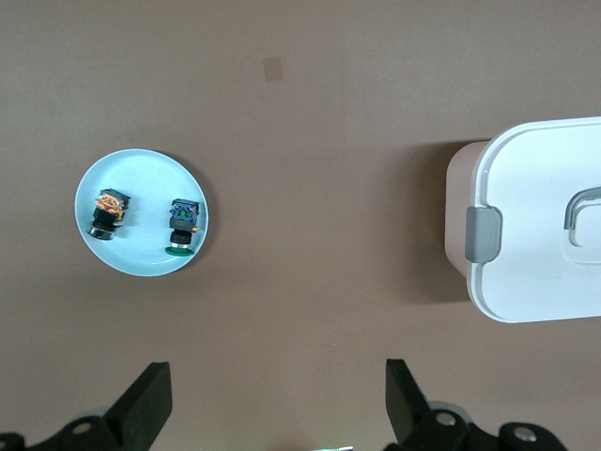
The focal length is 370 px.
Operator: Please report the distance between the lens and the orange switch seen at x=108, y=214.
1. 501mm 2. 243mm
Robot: 1. 501mm
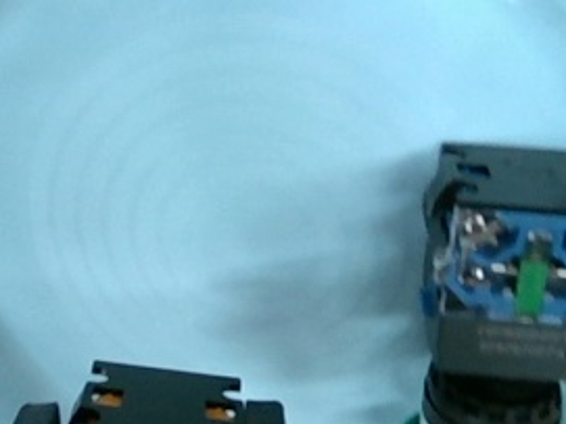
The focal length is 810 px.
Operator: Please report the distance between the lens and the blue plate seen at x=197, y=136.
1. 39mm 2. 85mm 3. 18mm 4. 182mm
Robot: 4. 182mm
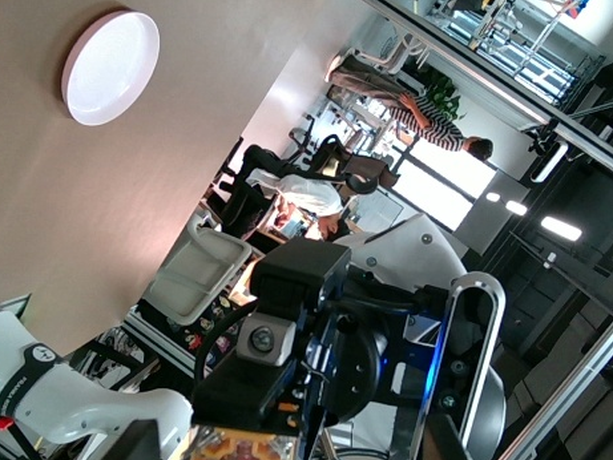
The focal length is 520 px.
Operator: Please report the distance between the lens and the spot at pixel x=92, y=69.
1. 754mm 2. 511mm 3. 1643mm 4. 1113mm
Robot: 1. 754mm
